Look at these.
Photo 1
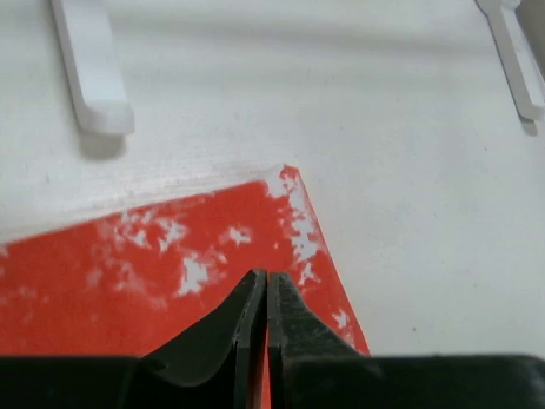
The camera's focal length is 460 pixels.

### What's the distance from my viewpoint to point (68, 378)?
Estimated at 3.3 centimeters.

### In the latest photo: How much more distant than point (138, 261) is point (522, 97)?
It's 30.1 centimeters deeper.

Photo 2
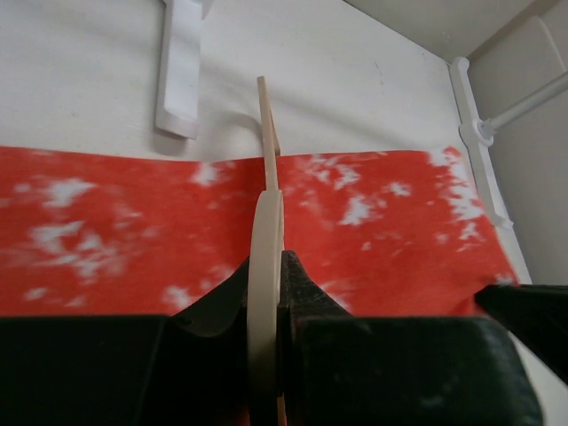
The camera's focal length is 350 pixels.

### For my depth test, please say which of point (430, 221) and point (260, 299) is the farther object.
That's point (430, 221).

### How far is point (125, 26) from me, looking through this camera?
30.8 centimeters or so.

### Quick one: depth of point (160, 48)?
It's about 32.1 centimeters away.

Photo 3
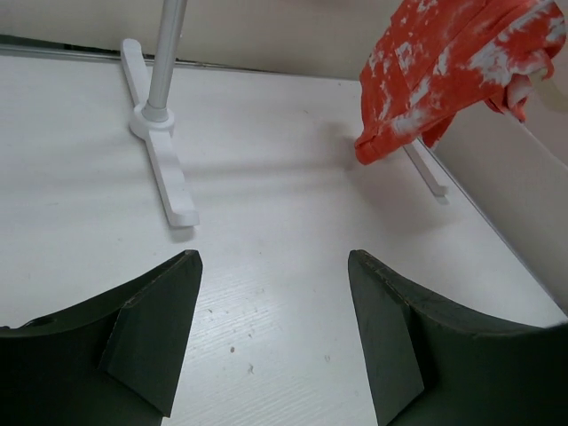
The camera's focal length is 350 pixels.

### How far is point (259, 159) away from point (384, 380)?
~47.1 centimeters

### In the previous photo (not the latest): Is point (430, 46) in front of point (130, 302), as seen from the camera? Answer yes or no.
No

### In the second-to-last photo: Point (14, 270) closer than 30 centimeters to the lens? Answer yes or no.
Yes

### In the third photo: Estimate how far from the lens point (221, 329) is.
About 36.3 centimeters from the camera.

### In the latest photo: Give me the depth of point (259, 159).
Around 54.3 centimeters.

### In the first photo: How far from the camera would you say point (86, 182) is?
Roughly 29.2 centimeters.

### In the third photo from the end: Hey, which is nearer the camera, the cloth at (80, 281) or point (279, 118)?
The cloth at (80, 281), I think.

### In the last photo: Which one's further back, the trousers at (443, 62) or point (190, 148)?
Point (190, 148) is further.

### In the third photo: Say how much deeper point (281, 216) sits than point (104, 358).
Point (281, 216) is farther by 41.8 centimeters.

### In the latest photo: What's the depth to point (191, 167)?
I'd estimate 48.3 centimeters.

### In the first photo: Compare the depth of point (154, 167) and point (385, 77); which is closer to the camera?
Should be point (154, 167).

